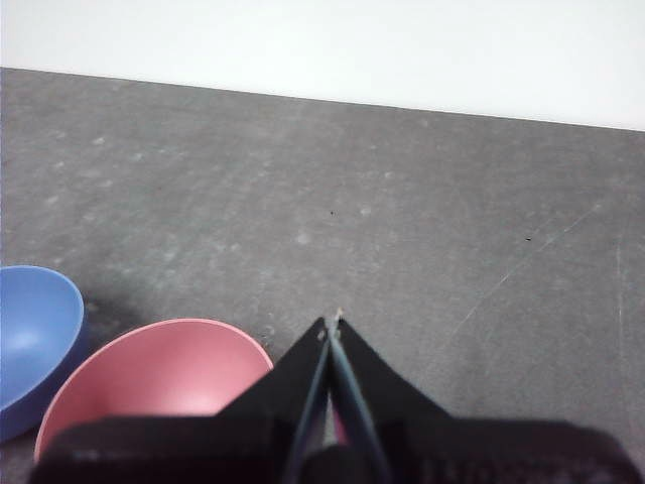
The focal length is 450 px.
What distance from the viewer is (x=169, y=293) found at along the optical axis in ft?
1.50

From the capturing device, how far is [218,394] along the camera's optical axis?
35.7 centimetres

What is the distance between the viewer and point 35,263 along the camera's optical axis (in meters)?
0.49

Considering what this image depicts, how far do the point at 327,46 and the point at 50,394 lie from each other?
23.64 inches

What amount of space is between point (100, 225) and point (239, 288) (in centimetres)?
20.0

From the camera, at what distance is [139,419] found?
0.06m

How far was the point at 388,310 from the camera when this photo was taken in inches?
17.41

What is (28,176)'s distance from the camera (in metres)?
0.60

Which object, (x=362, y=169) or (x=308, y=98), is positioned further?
(x=308, y=98)

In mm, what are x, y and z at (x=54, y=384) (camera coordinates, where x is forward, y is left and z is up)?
(321, 194, -101)

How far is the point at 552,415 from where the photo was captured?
1.195ft

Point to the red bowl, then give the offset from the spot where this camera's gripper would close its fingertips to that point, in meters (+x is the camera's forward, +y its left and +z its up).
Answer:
(152, 378), offset (0.215, 0.136, -0.080)

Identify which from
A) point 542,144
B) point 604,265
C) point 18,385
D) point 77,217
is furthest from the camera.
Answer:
point 542,144

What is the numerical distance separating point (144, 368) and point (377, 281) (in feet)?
0.76

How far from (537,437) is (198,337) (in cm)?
32.3

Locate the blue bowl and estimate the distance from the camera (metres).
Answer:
(30,338), 0.406 metres

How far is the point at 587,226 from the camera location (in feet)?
1.75

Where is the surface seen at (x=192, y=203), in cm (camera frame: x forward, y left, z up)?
(56.3, 17.0, 4.6)

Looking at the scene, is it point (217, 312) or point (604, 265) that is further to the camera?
point (604, 265)
